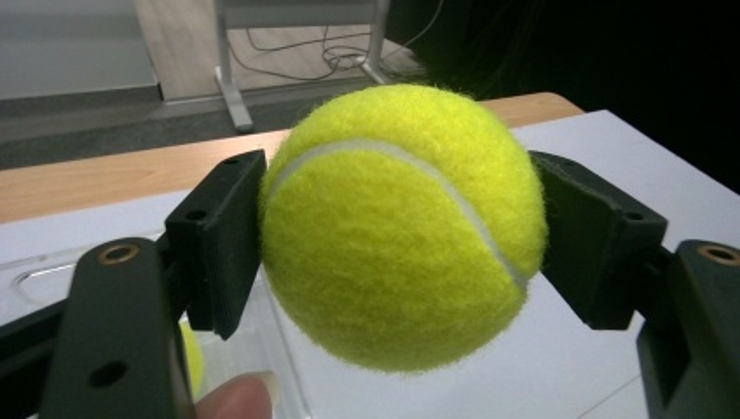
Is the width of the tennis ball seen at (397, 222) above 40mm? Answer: yes
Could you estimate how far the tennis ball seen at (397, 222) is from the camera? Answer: 76mm
